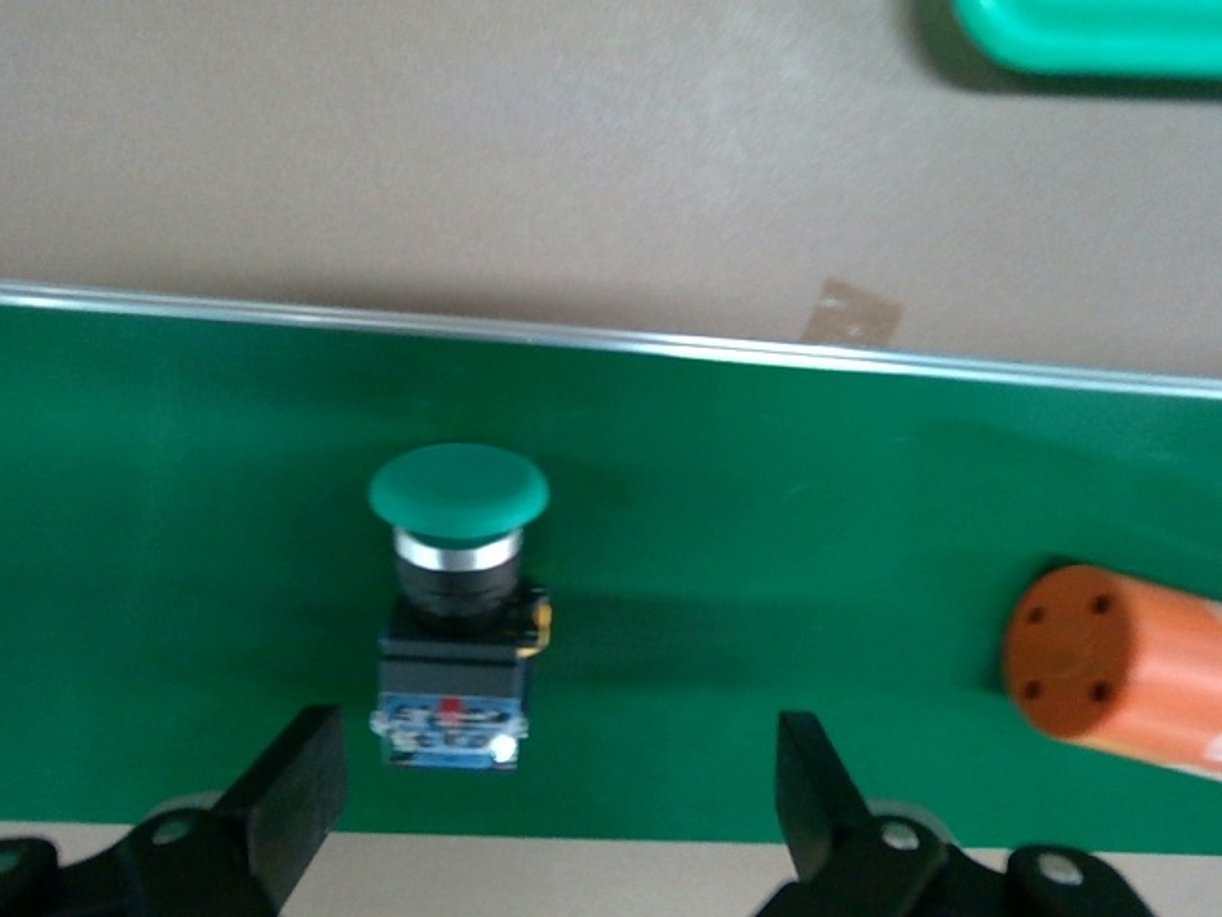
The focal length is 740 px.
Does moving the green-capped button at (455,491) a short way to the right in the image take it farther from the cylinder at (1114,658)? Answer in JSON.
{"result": "no"}
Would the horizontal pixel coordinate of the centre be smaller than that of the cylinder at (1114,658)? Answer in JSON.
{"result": "yes"}
